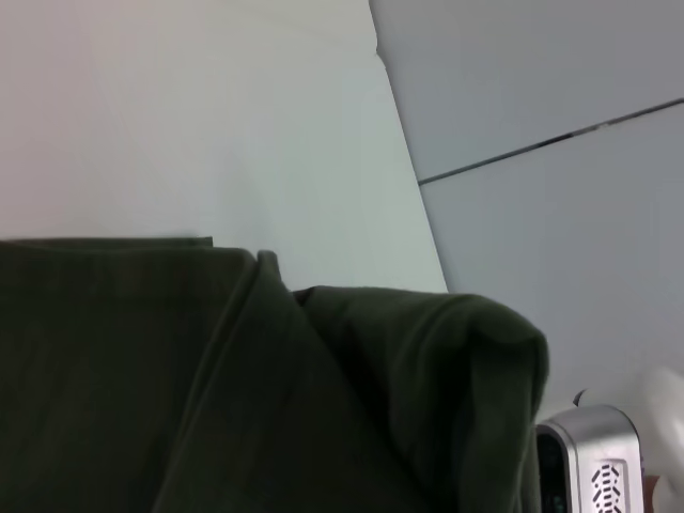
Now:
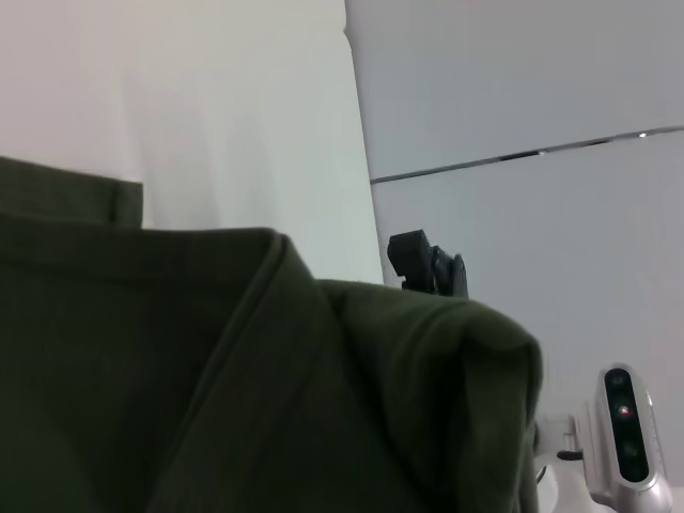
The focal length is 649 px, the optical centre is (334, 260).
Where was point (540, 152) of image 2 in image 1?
[574, 134]
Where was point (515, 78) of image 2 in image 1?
[539, 70]
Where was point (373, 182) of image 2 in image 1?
[421, 183]
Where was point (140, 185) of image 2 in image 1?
[210, 238]
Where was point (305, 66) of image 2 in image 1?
[341, 97]
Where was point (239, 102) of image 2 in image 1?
[284, 146]
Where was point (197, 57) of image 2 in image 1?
[243, 119]
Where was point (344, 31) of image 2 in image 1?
[377, 51]
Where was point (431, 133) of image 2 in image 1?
[468, 132]
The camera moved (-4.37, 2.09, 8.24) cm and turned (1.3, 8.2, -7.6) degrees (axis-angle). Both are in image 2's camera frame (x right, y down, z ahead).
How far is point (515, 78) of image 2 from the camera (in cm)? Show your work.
Same point in image 1: (539, 70)
Lens distortion: small
With the camera's turn undone = (539, 70) rotated by (-1.3, -8.2, 7.6) degrees = (461, 114)
Shift in x = 461 - 515 = -54 px
Pixels from centre = 461 - 334 = 127 px
Depth = (focal length · move right - pixels from centre · move ahead) / shift = (649 · (-4.37) - 127 · 8.24) / (-54) = (-2836.13 - 1046.48) / (-54) = -3882.61 / (-54) = 71.9 cm
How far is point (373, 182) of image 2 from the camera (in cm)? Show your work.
Same point in image 1: (421, 183)
Lens distortion: small
With the camera's turn undone = (421, 183) rotated by (-1.3, -8.2, 7.6) degrees = (336, 204)
Shift in x = 336 - 373 = -37 px
Pixels from centre = 336 - 334 = 2 px
Depth = (focal length · move right - pixels from centre · move ahead) / shift = (649 · (-4.37) - 2 · 8.24) / (-37) = (-2836.13 - 16.48) / (-37) = -2852.61 / (-37) = 77.1 cm
